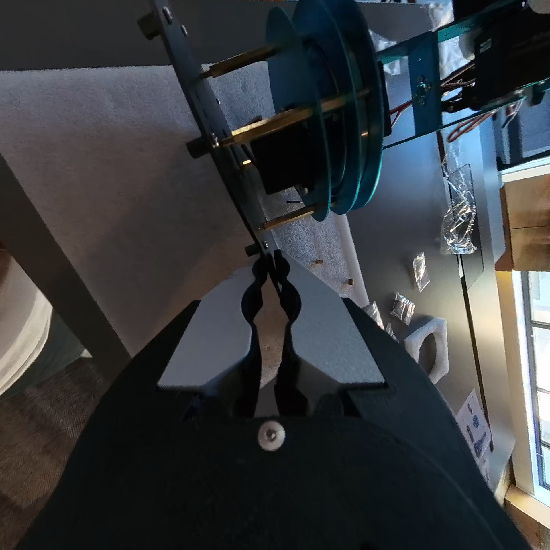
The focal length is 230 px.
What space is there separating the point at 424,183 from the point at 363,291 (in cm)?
23.6

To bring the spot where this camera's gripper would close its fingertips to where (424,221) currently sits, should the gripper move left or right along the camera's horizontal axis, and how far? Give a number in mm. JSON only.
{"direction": "right", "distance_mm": 268}

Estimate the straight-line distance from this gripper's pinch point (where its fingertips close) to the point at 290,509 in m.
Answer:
0.125

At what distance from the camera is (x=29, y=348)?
0.706 feet

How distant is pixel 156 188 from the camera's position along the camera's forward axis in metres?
0.195

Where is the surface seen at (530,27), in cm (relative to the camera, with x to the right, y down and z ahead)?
(16.7, -16.2, 15.0)

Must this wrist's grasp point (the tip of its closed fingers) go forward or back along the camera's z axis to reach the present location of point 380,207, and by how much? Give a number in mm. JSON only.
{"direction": "forward", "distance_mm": 193}

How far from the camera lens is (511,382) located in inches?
136.80

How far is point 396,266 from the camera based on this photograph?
1.235ft

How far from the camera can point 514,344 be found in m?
3.180

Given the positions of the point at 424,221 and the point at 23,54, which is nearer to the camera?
the point at 23,54

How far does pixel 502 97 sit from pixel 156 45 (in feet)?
0.901

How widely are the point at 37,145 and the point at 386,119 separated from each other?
0.761ft

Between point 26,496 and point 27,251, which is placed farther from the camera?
point 26,496

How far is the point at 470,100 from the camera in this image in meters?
0.186

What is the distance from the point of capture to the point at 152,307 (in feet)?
0.657

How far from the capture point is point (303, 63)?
0.321 feet

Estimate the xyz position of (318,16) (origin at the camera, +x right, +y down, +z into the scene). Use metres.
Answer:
(0.019, -0.110, 0.098)

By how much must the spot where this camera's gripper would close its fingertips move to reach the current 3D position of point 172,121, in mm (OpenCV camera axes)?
(-87, -119, 44)

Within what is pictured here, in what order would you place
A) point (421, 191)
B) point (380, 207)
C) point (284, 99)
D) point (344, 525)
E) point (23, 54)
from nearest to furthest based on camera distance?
1. point (344, 525)
2. point (284, 99)
3. point (23, 54)
4. point (380, 207)
5. point (421, 191)

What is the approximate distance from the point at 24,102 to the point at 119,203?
3.09 inches

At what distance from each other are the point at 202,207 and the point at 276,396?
0.224m

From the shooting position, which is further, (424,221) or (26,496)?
(26,496)

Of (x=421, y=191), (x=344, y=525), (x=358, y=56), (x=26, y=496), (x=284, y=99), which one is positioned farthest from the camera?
(x=26, y=496)

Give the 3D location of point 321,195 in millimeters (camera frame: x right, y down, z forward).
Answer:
(26, -44, 126)

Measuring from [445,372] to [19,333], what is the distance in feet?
2.060

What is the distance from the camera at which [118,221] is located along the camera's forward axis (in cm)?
18.3
